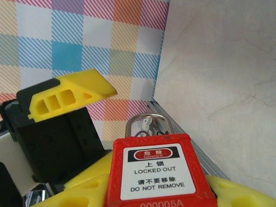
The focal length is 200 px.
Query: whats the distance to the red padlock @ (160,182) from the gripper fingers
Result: roughly 19 mm
